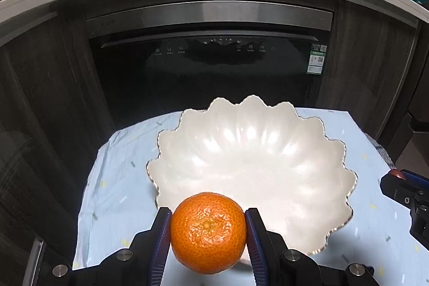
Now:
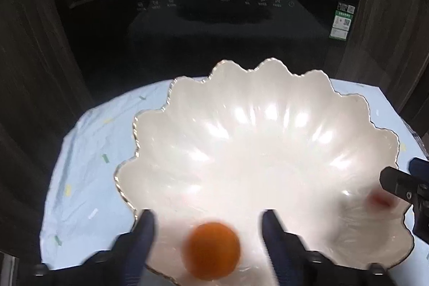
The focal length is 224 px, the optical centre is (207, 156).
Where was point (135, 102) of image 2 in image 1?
[153, 126]
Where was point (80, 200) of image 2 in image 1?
[113, 190]
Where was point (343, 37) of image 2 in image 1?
[319, 71]
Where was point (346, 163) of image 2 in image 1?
[307, 167]
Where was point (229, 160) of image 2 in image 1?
[220, 165]
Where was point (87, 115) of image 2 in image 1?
[116, 134]
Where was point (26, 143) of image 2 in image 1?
[61, 153]
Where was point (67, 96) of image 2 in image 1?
[93, 120]
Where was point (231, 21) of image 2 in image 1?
[227, 65]
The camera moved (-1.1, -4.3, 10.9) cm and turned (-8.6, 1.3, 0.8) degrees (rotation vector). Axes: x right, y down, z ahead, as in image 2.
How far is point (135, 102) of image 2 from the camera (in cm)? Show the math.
Same point in image 1: (153, 126)
Lens distortion: too large to triangulate
Depth by eye ≈ 31.0 cm
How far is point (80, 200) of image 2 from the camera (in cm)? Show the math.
Same point in image 1: (113, 190)
Lens distortion: too large to triangulate
Depth by eye ≈ 22.0 cm
